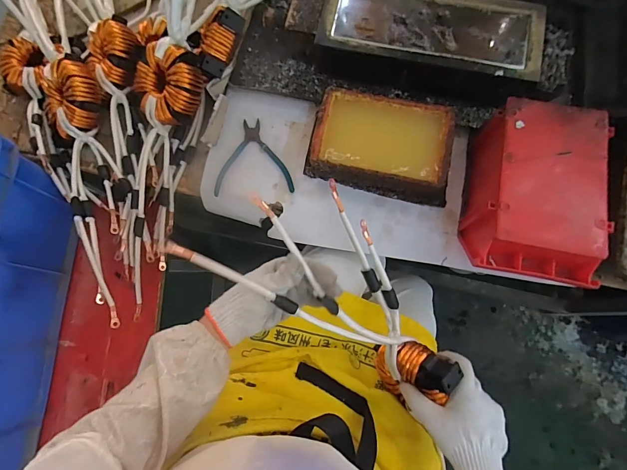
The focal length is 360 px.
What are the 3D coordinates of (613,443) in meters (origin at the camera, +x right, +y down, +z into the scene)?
(1.011, 0.703, 1.201)

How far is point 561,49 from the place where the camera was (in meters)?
0.551

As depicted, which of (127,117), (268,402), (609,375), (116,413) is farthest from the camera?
(609,375)

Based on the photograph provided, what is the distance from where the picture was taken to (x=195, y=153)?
62.7 cm

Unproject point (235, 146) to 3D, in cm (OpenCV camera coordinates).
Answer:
(-13.1, -14.9, 59.9)

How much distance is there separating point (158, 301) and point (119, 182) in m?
0.213

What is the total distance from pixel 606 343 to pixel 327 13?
1.447 m

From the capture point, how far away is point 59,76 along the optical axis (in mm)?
558

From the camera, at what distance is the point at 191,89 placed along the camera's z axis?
1.814ft

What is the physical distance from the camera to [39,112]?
2.068ft

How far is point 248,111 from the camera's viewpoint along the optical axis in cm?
61.9

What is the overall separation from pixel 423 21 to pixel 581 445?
1.402m

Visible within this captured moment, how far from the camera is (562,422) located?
1.199 m

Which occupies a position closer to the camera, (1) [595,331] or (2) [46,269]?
(2) [46,269]

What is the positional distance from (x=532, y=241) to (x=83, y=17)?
0.902 metres

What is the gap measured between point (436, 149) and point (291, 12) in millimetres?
327

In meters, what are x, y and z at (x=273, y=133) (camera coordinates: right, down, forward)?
(-0.069, -0.175, 0.612)

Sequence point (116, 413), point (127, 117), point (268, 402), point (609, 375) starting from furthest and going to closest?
point (609, 375)
point (127, 117)
point (268, 402)
point (116, 413)

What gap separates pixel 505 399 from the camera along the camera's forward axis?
125.9cm

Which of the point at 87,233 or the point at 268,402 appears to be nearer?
the point at 268,402

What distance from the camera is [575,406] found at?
1.217 meters

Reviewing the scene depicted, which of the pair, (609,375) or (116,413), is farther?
(609,375)

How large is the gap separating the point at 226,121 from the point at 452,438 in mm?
562
